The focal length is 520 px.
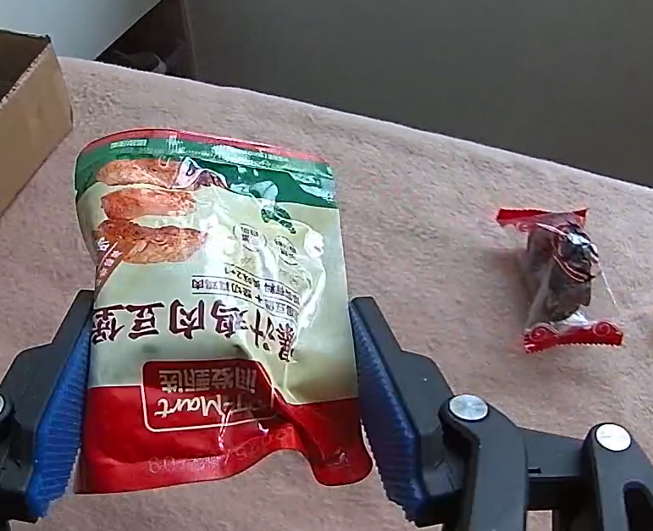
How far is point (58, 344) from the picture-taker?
0.290 feet

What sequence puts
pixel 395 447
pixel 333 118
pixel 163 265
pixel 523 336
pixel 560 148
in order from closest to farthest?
pixel 395 447 < pixel 163 265 < pixel 523 336 < pixel 333 118 < pixel 560 148

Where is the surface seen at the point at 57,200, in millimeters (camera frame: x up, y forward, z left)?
(34, 264, 151)

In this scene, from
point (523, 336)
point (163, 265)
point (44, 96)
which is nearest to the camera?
point (163, 265)

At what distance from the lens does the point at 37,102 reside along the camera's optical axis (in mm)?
250

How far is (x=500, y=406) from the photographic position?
0.705 ft

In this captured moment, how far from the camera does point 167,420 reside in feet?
0.302

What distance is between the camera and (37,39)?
0.255 metres

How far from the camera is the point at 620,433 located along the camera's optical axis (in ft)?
0.251

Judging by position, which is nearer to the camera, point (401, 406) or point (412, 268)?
point (401, 406)

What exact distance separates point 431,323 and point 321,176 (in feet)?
0.381

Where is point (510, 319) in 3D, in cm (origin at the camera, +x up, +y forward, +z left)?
(-2.8, 24.1, -8.9)

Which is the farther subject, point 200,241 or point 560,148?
point 560,148

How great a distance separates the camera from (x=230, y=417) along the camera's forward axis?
9.6 cm

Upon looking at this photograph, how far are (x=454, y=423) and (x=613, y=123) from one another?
2.643 ft

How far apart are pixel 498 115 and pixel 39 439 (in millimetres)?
817

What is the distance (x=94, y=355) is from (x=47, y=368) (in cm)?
1.2

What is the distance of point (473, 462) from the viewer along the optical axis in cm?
7.3

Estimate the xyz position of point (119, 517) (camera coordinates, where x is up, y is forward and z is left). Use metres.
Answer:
(-0.101, 0.174, 0.073)

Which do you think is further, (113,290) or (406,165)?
(406,165)

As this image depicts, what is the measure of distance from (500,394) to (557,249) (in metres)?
0.069

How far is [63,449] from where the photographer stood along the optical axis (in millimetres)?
78
